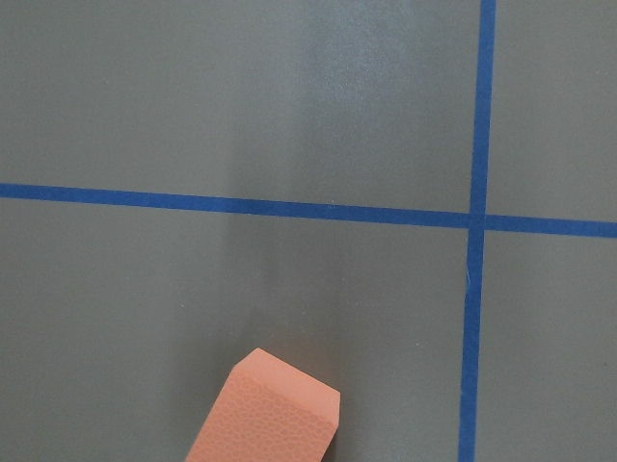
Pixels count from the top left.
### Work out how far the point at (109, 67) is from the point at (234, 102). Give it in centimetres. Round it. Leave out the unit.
9

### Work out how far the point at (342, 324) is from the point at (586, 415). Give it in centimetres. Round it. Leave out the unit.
16

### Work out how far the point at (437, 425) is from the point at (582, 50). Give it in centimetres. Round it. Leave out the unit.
26

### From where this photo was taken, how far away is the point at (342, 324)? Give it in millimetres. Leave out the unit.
287

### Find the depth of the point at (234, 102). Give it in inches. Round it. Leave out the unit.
12

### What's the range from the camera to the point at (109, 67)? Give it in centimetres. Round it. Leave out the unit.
31

